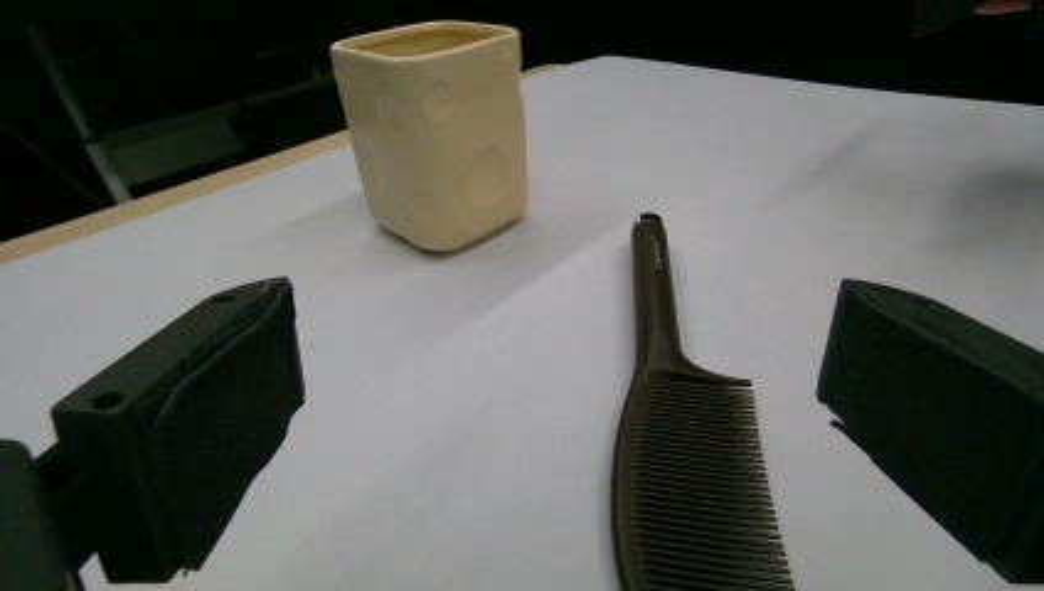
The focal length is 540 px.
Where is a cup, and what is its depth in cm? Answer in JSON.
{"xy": [437, 129], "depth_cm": 26.2}
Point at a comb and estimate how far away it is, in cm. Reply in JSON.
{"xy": [683, 454], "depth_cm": 18.5}
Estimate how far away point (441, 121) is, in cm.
26.2
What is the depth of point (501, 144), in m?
0.294
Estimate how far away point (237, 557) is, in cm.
16.8
